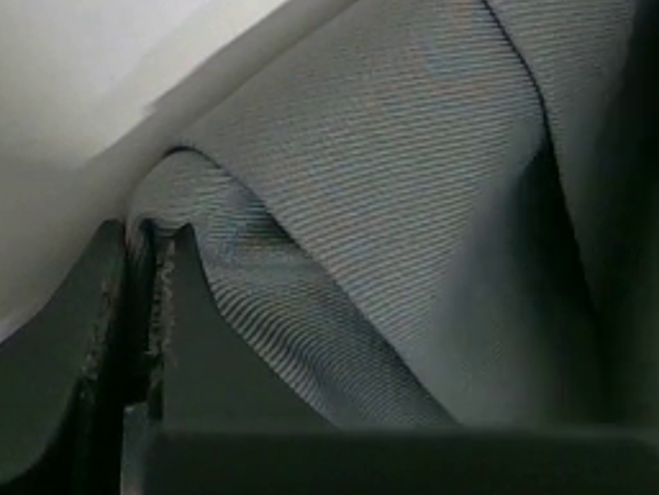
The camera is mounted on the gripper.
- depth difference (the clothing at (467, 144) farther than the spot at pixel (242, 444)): 0.14 meters
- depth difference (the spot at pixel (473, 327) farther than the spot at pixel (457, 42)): 0.03 meters
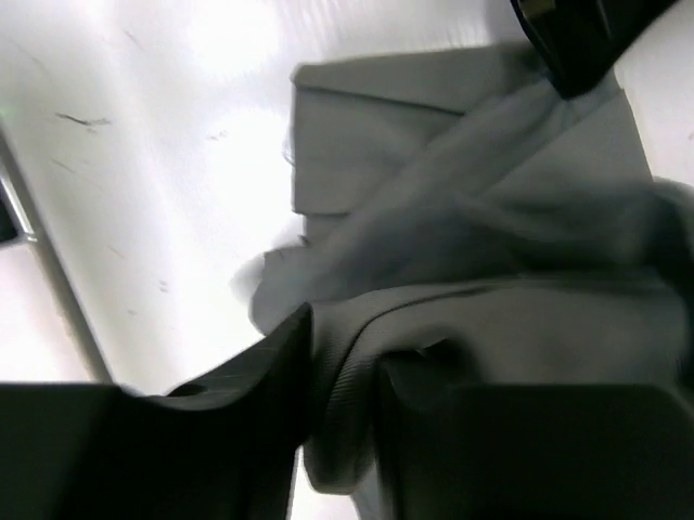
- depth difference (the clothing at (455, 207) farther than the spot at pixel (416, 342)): 0.11 meters
